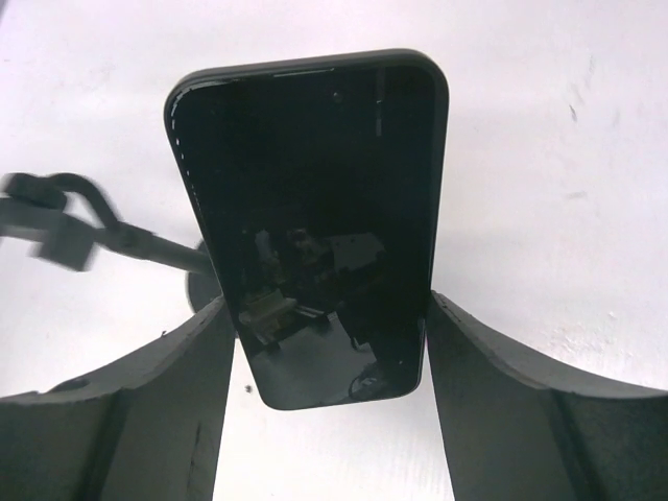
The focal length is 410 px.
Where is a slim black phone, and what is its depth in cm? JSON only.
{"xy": [309, 159], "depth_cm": 10.9}
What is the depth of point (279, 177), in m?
0.112
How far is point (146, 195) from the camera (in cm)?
44.6
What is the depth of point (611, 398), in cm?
5.0
